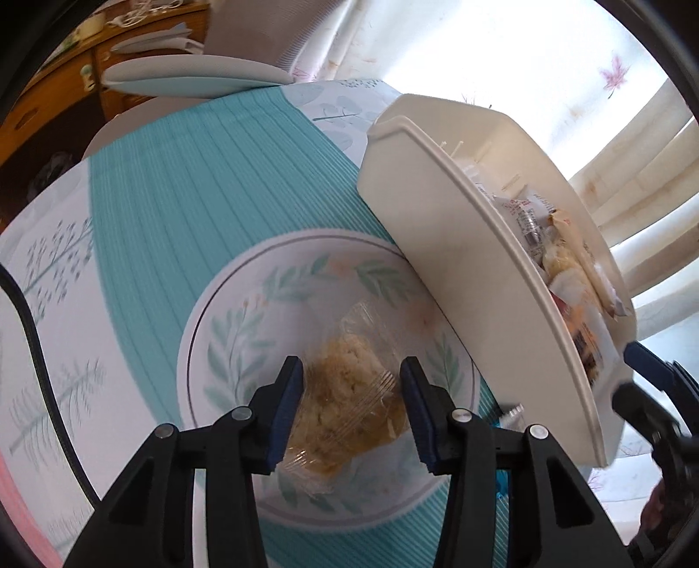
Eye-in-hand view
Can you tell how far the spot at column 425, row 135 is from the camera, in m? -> ~0.127 meters.
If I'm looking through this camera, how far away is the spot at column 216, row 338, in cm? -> ~14.2 centimeters.
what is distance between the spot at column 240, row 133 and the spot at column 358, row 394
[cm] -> ~24.3 centimeters.
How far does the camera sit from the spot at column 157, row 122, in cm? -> ~18.2 centimeters.
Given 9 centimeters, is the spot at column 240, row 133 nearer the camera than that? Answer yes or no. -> No.
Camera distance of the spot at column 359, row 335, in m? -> ~0.127 meters.
